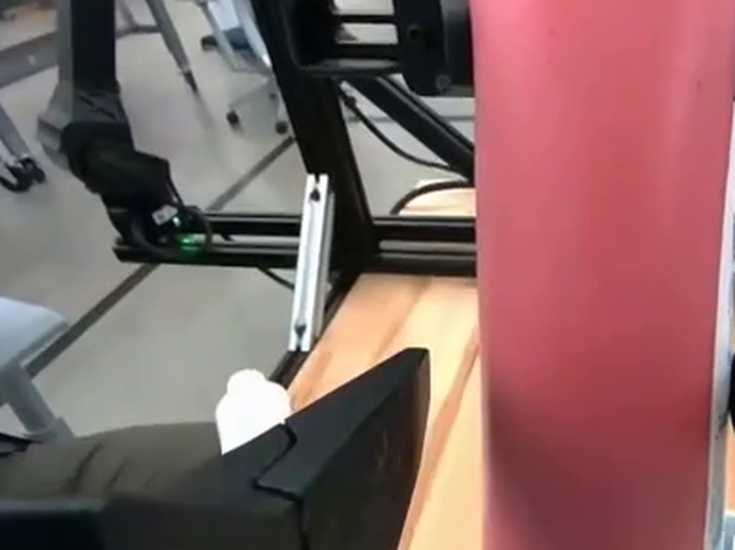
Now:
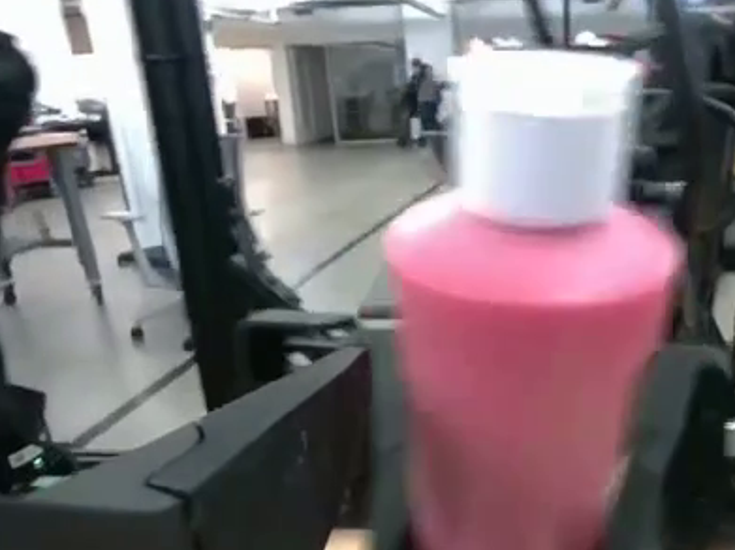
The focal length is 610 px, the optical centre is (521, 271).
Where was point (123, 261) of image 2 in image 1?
[206, 45]
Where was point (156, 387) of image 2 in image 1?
[259, 168]
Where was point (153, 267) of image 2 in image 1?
[235, 50]
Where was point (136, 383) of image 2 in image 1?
[240, 166]
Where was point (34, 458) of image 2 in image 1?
[173, 217]
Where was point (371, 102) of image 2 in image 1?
out of view
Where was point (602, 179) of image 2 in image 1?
moved
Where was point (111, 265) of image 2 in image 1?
[196, 50]
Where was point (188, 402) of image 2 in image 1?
[292, 182]
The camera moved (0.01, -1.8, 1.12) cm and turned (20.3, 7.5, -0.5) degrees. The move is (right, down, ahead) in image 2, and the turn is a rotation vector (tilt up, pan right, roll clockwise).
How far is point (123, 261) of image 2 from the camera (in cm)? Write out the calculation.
Match in image 1: (206, 45)
Lens distortion: small
With the camera's turn undone = (206, 45) rotated by (-20.3, -7.5, 0.5) degrees = (124, 260)
Disparity in x = 124 - 123 = 1 px, too small to triangulate
Depth by eye ≈ 376.2 cm
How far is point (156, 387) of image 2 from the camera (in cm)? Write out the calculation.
Match in image 1: (259, 168)
Lens distortion: small
With the camera's turn undone = (259, 168) rotated by (-20.3, -7.5, 0.5) degrees = (157, 384)
Disparity in y = 384 - 387 = -3 px, too small to triangulate
Depth by eye ≈ 245.9 cm
